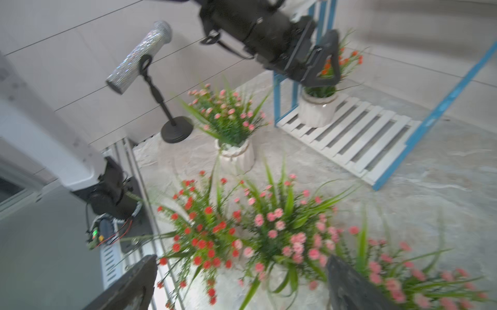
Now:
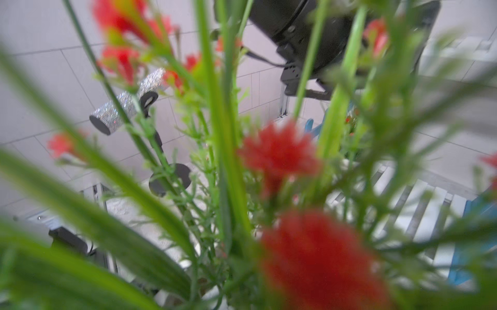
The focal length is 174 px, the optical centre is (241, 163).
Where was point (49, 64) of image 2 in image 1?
[69, 44]
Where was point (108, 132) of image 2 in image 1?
[121, 92]
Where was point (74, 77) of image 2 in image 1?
[89, 52]
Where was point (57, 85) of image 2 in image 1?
[79, 60]
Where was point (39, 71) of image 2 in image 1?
[64, 51]
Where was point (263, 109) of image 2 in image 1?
hidden
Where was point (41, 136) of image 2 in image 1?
[78, 103]
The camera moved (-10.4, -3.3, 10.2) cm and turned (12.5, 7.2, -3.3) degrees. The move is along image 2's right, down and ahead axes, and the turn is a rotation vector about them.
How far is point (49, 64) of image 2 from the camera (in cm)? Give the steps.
Match in image 1: (69, 44)
Lens distortion: small, but non-square pixels can throw off triangulation
Depth ≈ 35.5 cm
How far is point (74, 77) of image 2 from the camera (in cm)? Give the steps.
Match in image 1: (89, 52)
Lens distortion: small, but non-square pixels can throw off triangulation
Depth ≈ 38.5 cm
